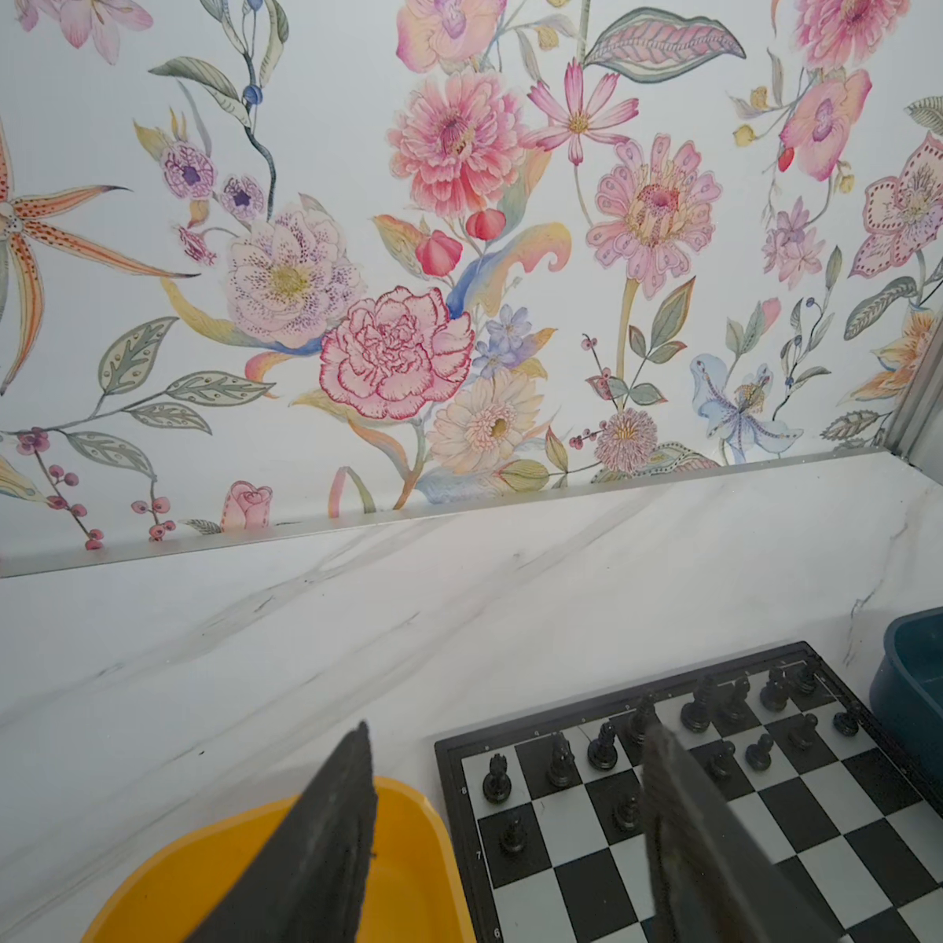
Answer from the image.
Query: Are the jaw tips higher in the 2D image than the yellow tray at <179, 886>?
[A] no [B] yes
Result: B
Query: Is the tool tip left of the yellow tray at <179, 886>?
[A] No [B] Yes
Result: A
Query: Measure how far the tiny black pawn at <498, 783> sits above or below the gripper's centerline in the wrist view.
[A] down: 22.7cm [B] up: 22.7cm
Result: A
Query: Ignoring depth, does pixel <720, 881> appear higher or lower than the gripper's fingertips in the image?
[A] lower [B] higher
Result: A
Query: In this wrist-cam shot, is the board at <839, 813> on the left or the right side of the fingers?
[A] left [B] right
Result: B
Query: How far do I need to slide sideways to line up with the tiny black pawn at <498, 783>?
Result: left: 0.4cm
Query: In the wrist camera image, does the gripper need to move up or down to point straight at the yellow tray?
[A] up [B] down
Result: B
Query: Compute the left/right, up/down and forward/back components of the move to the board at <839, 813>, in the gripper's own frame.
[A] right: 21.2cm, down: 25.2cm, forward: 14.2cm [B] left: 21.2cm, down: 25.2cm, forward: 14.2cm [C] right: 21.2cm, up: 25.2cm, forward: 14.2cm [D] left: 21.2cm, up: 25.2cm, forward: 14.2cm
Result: A
